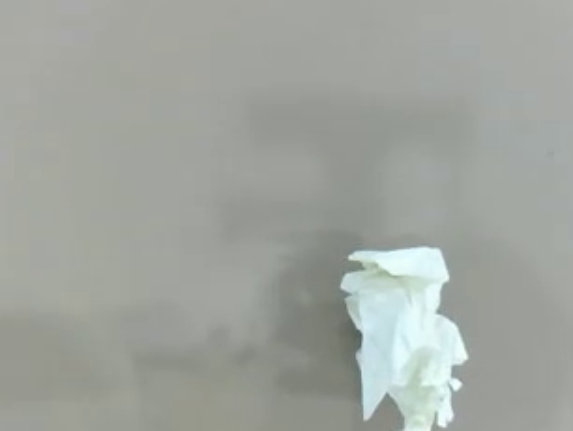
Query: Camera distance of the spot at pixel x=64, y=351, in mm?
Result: Looks like 247 millimeters.
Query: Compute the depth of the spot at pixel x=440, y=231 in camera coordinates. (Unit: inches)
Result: 9.5 inches from the camera.
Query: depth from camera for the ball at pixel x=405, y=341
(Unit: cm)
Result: About 20.4 centimeters from the camera.
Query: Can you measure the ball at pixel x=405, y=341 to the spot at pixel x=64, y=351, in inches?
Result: It comes to 5.1 inches.
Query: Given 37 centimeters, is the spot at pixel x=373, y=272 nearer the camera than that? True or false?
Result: true
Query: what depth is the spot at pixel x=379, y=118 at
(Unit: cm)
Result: Roughly 24.4 centimeters.
